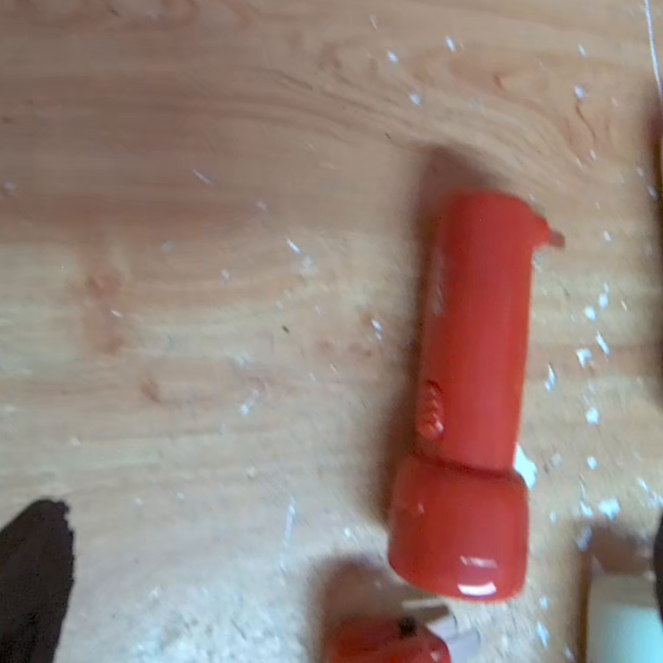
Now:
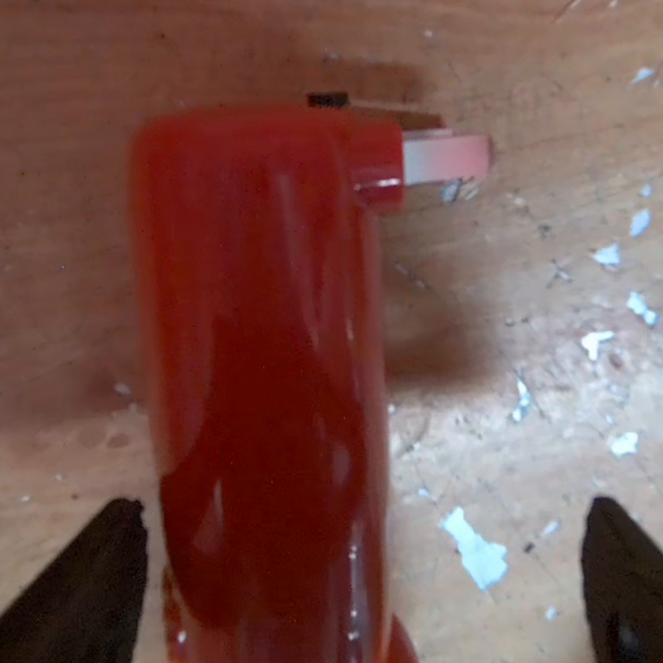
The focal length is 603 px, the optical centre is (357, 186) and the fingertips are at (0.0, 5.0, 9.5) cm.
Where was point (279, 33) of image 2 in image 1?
[478, 180]
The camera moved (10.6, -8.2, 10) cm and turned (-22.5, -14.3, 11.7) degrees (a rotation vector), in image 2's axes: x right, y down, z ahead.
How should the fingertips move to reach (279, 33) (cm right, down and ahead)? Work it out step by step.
In image 1: (478, 180)
Lens distortion: small
Without the rotation = (478, 180) rotated by (22.5, 14.3, -11.7) degrees = (637, -132)
Parallax in x = 637 − 279 = 358 px
Pixels from centre = 637 − 357 = 280 px
Depth = (focal length × move right − pixels from centre × move ahead) / parallax = (603 × 10.6 − 280 × 10) / 358 = (6391.8 − 2800) / 358 = 3591.8 / 358 = 10.0 cm
Right of the camera = (x − centre x) × depth / focal length = (279 − 357) × 10.0 / 603 = -1.3 cm
Down from the camera = (y − centre y) × depth / focal length = (33 − 186) × 10.0 / 603 = -2.5 cm
From the fingertips = (right, down, depth) − fingertips = (-1.3, -2.5, 10.0) − (0.0, 5.0, 9.5) = (-1.3, -7.5, 0.5) cm
Would the fingertips close on that exact spot? no
